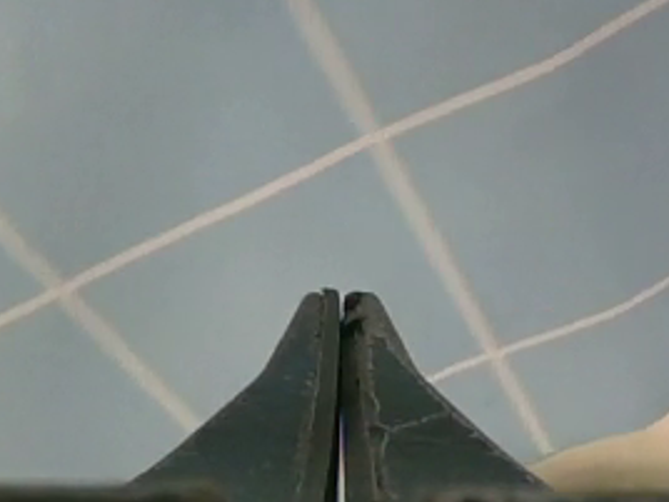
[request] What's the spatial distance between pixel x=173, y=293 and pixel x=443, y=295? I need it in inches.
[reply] approx 2.7 inches
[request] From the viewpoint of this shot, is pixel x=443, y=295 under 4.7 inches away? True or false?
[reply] false
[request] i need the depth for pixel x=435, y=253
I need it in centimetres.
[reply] Close to 24.4 centimetres.
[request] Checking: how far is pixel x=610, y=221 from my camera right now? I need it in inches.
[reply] Approximately 9.7 inches.
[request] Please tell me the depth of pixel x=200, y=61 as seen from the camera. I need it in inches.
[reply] Looks like 7.8 inches.
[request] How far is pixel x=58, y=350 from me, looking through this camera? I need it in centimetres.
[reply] About 24.2 centimetres from the camera.
